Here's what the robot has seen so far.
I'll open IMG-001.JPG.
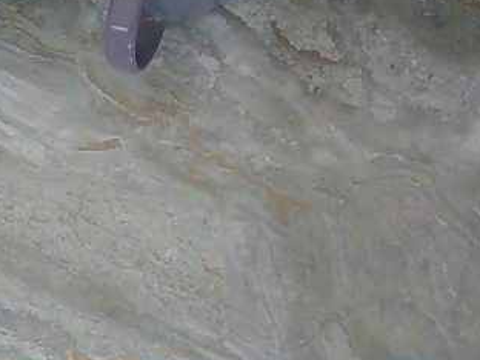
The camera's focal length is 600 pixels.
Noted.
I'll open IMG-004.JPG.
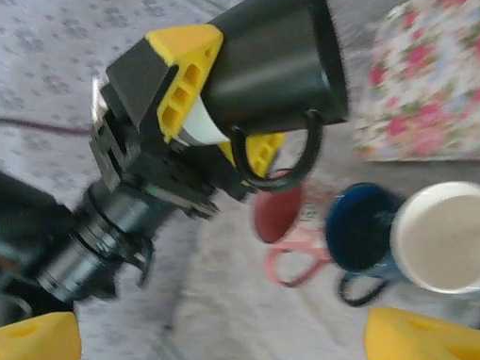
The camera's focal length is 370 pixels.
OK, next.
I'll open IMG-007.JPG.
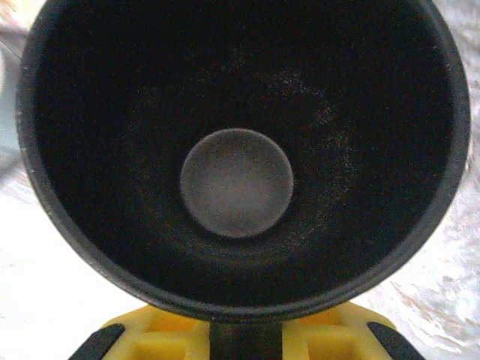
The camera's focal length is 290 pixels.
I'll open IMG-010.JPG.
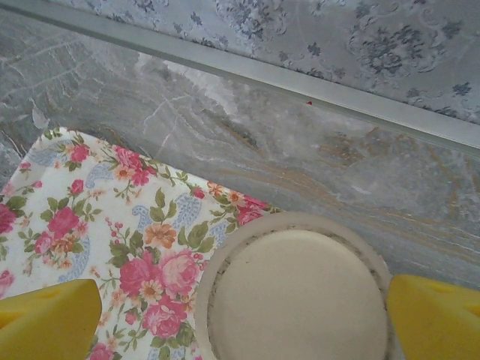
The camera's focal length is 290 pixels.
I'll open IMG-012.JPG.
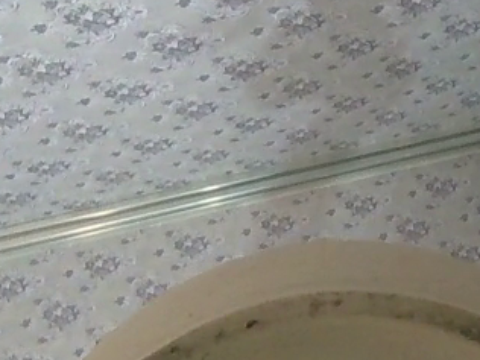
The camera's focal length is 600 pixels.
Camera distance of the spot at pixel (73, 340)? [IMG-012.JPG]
0.846 m.
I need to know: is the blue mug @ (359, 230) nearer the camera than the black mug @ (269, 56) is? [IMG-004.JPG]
No.
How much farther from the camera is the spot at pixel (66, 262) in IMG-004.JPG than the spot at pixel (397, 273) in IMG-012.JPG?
0.170 m.
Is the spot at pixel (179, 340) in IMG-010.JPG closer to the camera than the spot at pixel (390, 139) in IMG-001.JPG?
Yes.
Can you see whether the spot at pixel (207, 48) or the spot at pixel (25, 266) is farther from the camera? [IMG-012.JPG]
The spot at pixel (25, 266).
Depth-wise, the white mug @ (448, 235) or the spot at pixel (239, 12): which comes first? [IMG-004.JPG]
The spot at pixel (239, 12).
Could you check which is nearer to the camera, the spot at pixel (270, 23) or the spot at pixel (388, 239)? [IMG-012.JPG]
The spot at pixel (270, 23).
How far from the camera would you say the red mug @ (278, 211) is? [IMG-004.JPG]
0.457 m.
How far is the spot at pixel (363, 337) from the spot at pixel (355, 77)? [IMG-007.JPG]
0.067 m.
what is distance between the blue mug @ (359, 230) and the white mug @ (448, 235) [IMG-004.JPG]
0.117 m.
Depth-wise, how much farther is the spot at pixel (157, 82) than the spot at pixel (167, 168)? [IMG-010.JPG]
0.049 m.
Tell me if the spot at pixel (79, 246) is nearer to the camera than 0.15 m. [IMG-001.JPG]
No.
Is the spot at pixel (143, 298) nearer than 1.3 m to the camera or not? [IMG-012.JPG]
Yes.
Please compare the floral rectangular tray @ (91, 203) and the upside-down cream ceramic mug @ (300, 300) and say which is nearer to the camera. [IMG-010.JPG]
The upside-down cream ceramic mug.
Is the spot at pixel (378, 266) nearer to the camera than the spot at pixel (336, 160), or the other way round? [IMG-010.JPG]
The spot at pixel (378, 266).
